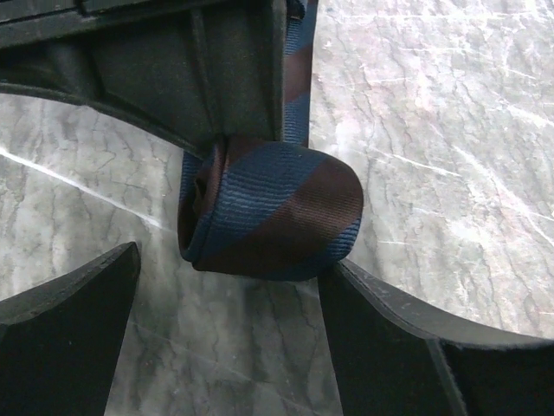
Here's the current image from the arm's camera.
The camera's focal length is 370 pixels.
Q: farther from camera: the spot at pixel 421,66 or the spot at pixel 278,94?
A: The spot at pixel 421,66.
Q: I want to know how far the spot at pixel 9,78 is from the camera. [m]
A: Roughly 0.096 m.
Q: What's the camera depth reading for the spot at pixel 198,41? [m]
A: Roughly 0.105 m.
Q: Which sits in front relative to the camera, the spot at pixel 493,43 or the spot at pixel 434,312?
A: The spot at pixel 434,312.
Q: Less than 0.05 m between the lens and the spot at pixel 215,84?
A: No.
